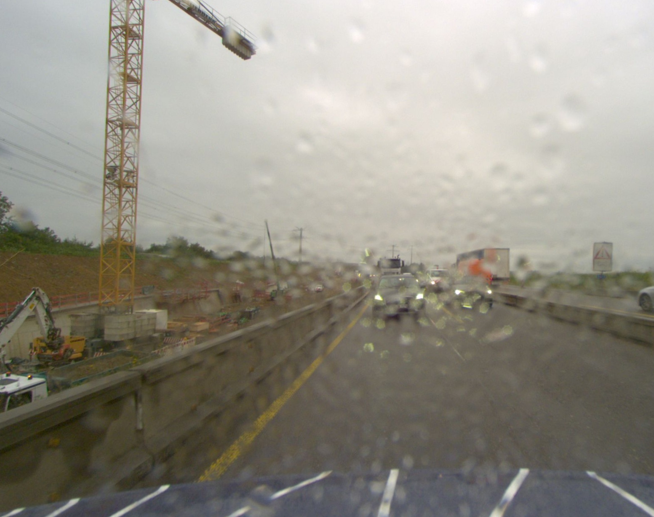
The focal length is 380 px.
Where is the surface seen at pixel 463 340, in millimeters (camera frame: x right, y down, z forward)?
(3378, 1982, 8749)

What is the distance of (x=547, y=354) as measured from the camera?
22.8ft

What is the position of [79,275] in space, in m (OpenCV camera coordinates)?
(-30.41, 2.38, 55.69)

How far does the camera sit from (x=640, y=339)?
6973 millimetres

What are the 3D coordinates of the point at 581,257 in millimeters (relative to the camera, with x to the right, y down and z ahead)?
(17956, -133, 24121)

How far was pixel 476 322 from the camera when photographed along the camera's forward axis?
39.1ft

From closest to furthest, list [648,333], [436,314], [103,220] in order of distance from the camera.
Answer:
[648,333] → [436,314] → [103,220]

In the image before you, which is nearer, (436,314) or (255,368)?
(255,368)

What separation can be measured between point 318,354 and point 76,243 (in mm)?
79513

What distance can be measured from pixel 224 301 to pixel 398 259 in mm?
45762

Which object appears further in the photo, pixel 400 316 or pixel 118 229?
pixel 118 229

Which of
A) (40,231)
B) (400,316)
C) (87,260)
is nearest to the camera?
(400,316)

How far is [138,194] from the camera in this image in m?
36.2

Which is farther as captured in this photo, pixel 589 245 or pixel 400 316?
pixel 589 245

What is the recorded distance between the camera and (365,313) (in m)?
15.8

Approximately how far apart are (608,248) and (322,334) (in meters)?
23.8

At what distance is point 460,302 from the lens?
15818 mm

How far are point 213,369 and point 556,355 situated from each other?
20.7ft

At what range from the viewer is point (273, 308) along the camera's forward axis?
64.4m

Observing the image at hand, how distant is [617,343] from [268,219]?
72952 millimetres

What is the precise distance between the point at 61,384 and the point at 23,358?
73.9ft

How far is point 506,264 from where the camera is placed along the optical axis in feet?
110

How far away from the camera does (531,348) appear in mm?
7582
